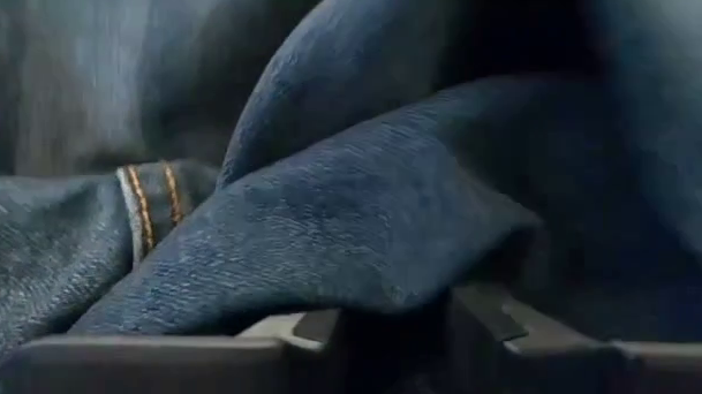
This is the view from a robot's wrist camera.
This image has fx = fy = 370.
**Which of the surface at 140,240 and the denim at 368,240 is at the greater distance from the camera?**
The surface at 140,240

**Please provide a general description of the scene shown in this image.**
The image is a close-up view of rumpled blue fabric that fills most of the frame, with a seam of orange-brown stitching visible on the left. The dark jaws of a gripper appear along the bottom edge, close to the folds. The background is dim and rather blurred.

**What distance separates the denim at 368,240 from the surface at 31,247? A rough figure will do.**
~93 mm

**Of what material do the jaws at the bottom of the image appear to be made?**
They appear to be made of a hard, rigid material, such as plastic or metal.

